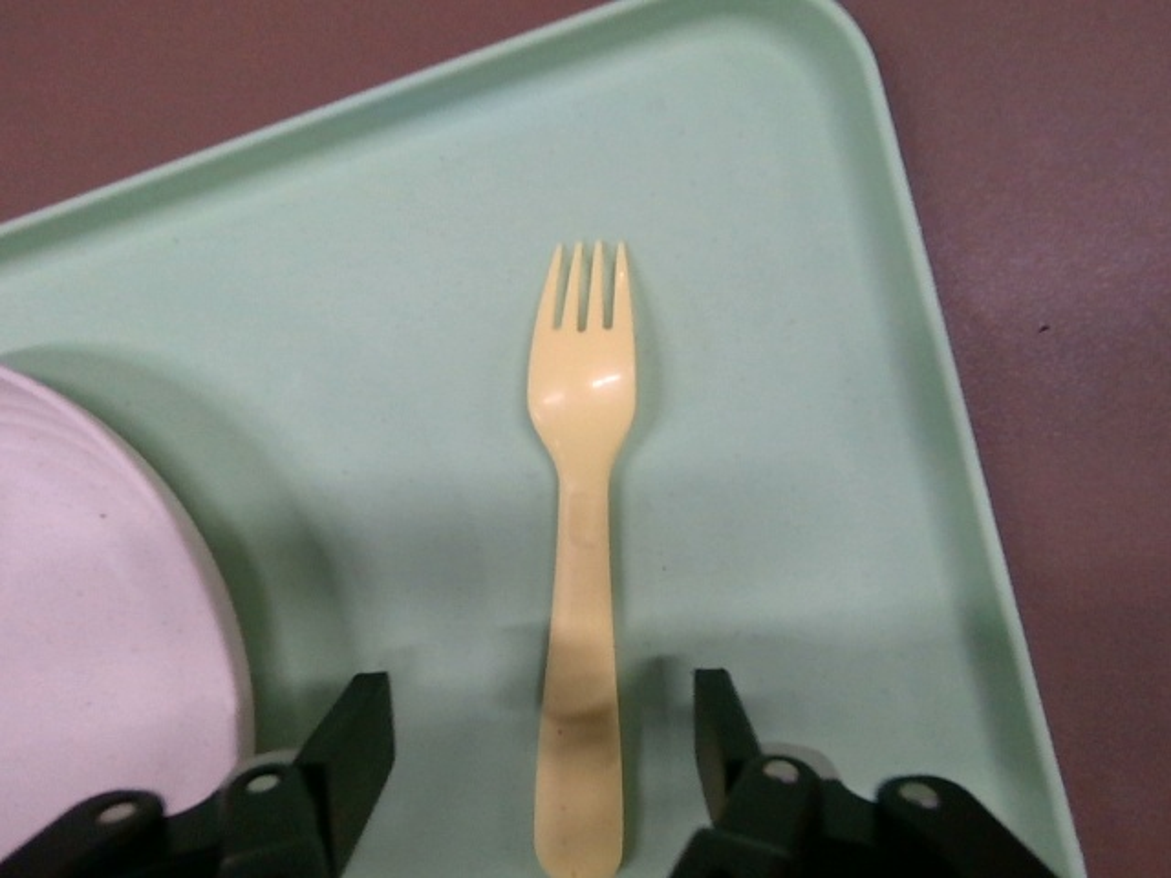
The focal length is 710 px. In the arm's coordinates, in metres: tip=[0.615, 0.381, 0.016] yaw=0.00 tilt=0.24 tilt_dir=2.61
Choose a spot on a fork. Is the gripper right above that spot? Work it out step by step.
Fork: pixel (582, 547)
Where the gripper would land: (547, 693)
Gap right in the image: about 0.009 m
Gap up in the image: about 0.034 m
Image right, in the arm's axes = (cos(yaw), sin(yaw)) = (cos(0.00), sin(0.00)) = (1.000, 0.000)
Image up, in the arm's axes = (-sin(yaw), cos(yaw)) = (0.000, 1.000)
Move = gap right * image right + gap up * image up = 0.009 * (1.000, 0.000) + 0.034 * (0.000, 1.000) = (0.009, 0.034) m
New position = tip + move = (0.615, 0.381) + (0.009, 0.034) = (0.624, 0.415) m
Length of the move = sqrt(0.009^2 + 0.034^2) = 0.035 m
Lined up (within 0.02 m)? 0.035 >= 0.02, so no
